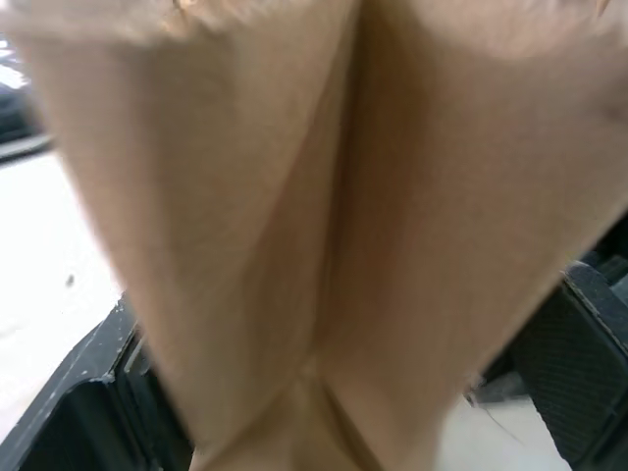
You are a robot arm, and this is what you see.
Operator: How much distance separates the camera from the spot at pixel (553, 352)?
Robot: The spot at pixel (553, 352) sits about 0.070 meters away.
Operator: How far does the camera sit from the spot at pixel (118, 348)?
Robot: That's 0.061 meters.
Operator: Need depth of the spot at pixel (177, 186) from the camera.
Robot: About 0.055 meters from the camera.
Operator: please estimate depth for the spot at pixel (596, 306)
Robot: It's roughly 0.064 meters from the lens.
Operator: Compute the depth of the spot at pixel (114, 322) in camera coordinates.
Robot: I'd estimate 0.066 meters.
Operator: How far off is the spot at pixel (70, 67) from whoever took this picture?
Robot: Close to 0.048 meters.
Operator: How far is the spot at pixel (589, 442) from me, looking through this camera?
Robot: Roughly 0.063 meters.
